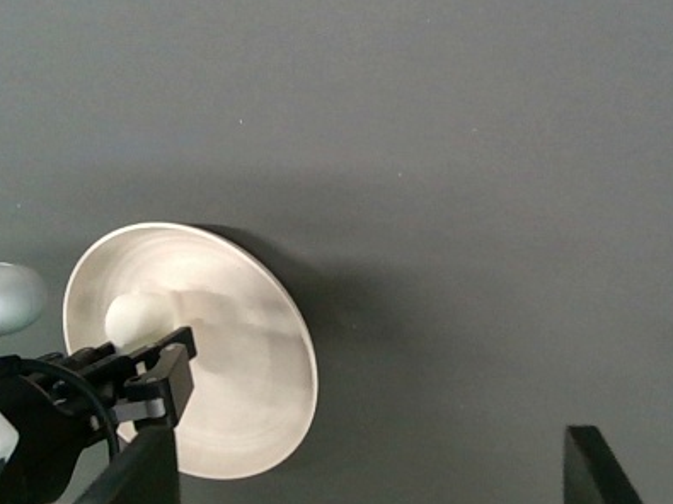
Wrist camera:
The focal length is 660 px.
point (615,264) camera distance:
37.3 centimeters
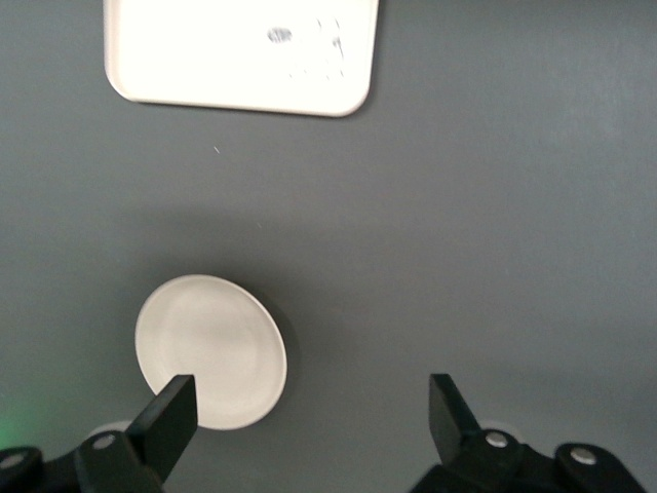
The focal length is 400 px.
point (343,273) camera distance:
46.0 centimeters
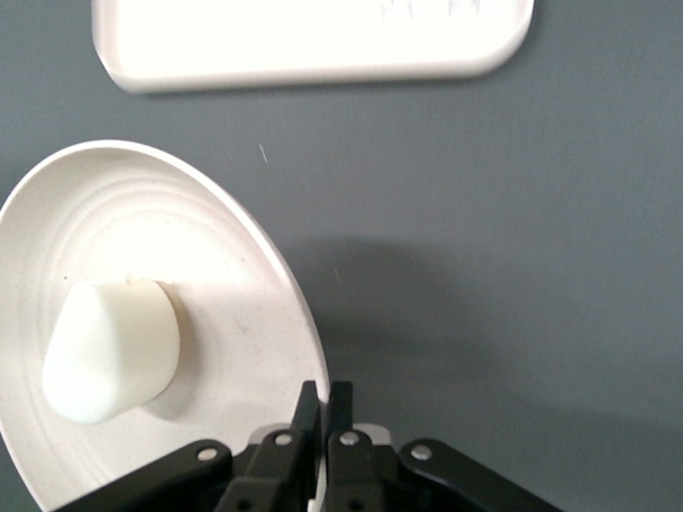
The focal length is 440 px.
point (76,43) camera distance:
34.6 centimeters
